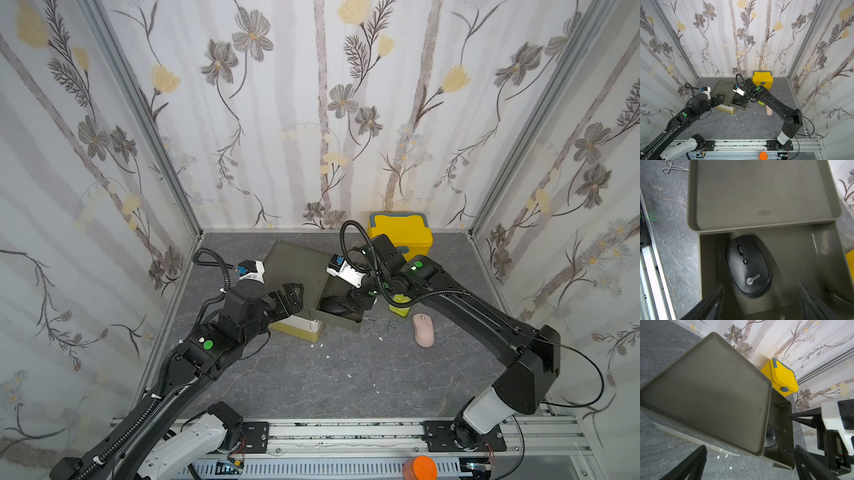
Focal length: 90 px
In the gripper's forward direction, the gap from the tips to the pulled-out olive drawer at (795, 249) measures 0.08 m.
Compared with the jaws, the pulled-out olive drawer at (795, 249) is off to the right.
